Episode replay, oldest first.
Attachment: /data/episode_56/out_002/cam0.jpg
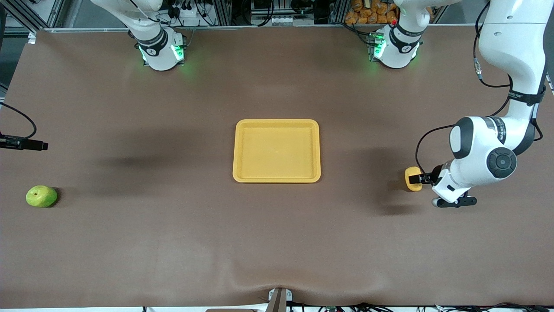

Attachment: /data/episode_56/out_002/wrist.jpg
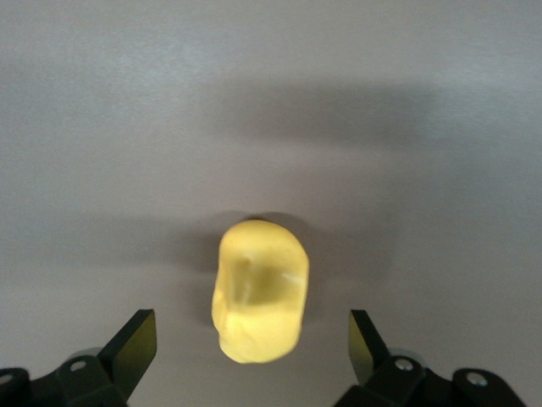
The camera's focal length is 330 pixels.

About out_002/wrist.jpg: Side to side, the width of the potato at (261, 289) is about 5.0 centimetres.
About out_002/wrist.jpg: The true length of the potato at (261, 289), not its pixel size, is 7.9 centimetres.
